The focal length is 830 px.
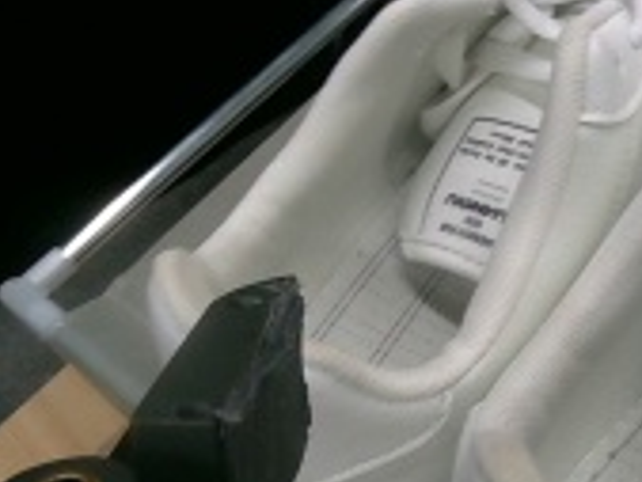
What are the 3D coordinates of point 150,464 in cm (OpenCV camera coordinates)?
(-1.4, 1.9, 7.2)

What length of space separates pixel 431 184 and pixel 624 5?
6.7 cm

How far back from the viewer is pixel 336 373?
0.164m

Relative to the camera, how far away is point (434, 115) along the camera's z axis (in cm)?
23.4

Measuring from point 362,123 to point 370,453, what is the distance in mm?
86

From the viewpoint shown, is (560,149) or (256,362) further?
(560,149)

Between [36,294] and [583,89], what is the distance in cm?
22.0

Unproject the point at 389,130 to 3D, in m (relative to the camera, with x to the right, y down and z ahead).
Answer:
(0.019, -0.030, 0.225)

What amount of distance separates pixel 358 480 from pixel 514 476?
0.045 m

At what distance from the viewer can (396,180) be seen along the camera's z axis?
0.781 ft

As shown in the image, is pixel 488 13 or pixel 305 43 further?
pixel 305 43

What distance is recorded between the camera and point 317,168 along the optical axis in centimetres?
21.0

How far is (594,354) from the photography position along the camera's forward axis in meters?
0.158

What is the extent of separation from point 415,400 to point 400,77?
0.295 feet

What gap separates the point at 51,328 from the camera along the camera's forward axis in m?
0.304

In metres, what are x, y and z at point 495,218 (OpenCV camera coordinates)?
(0.045, -0.006, 0.210)

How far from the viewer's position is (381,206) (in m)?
0.236

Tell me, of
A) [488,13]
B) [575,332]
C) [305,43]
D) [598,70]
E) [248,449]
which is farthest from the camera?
[305,43]

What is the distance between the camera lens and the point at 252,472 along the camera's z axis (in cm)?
7.7

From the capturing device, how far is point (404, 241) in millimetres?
224

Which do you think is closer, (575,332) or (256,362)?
(256,362)

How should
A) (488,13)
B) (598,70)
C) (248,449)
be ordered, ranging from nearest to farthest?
(248,449) → (598,70) → (488,13)

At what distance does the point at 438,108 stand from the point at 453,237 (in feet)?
0.135
